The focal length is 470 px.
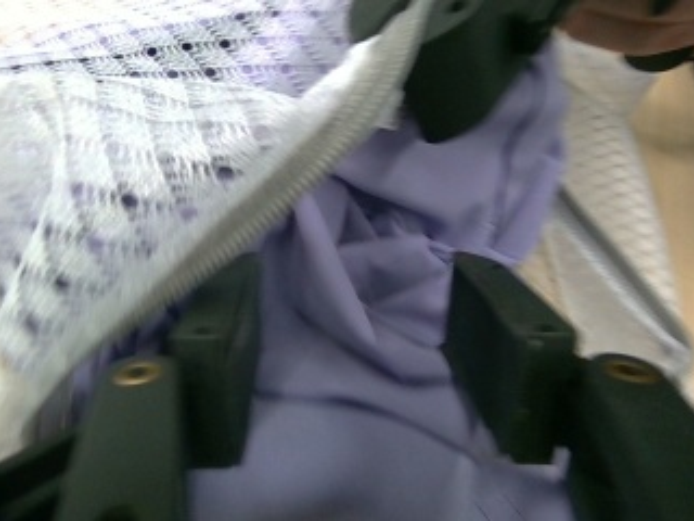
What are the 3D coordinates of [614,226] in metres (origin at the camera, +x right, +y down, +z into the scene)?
(0.109, -0.014, 0.201)

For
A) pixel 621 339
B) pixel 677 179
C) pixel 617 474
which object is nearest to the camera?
pixel 617 474

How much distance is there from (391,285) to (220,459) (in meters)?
0.072

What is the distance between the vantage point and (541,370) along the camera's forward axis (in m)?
0.071

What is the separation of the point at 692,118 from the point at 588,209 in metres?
0.115

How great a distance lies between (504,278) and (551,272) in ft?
0.335

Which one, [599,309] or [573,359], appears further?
[599,309]

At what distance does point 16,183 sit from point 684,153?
0.933ft

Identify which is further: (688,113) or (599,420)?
(688,113)

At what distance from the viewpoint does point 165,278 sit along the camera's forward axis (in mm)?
88

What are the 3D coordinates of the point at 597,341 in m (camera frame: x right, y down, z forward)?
(0.086, 0.028, 0.169)

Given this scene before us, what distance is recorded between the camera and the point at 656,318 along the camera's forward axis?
0.597 ft

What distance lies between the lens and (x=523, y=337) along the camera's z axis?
71mm

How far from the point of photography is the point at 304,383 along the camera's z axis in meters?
0.112

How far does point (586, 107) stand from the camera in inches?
9.36

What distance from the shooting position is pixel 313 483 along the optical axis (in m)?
0.098

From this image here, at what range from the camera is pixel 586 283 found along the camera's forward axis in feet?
0.598
